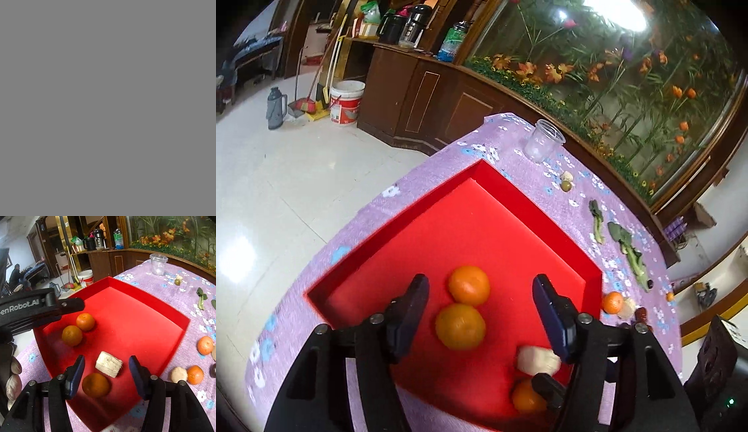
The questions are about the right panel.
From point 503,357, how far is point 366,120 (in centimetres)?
171.7

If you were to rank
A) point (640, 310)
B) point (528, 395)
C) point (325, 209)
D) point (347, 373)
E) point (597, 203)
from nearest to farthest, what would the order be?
point (347, 373) → point (528, 395) → point (640, 310) → point (597, 203) → point (325, 209)

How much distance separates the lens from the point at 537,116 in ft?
3.644

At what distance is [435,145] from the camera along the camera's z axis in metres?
1.457

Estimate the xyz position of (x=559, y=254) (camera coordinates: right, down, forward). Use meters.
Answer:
(0.108, 0.042, 0.265)

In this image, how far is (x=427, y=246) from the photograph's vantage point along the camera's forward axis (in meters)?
0.177

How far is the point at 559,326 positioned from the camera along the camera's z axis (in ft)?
0.238

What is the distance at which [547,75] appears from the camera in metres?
0.954

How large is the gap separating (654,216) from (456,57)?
6.238 ft

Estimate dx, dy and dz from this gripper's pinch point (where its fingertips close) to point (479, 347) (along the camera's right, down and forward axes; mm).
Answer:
(-1, 67, 15)

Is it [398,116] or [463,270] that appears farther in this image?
[398,116]

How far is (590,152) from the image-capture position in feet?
3.692

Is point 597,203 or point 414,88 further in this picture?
point 414,88

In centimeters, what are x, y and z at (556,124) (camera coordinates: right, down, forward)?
(46.6, -61.6, 110.0)

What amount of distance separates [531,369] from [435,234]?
0.149 metres

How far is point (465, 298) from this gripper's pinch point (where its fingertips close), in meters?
0.029

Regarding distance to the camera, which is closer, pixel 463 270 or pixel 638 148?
pixel 463 270

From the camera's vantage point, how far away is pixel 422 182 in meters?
0.241

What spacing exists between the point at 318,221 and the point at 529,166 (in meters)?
1.041

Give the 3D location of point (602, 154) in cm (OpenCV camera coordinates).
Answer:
(82.5, -47.0, 115.6)

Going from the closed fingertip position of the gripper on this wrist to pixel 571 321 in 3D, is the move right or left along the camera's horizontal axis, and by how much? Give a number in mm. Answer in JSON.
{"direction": "right", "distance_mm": 38}

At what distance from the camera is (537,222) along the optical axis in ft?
0.842

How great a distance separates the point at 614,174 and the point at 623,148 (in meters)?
0.215

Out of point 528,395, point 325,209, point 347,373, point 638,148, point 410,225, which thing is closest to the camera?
point 347,373

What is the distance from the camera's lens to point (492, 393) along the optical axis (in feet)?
0.407

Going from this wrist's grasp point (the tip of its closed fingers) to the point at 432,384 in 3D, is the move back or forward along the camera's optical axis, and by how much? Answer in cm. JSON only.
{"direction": "back", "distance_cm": 2.0}

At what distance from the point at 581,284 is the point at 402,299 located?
257mm
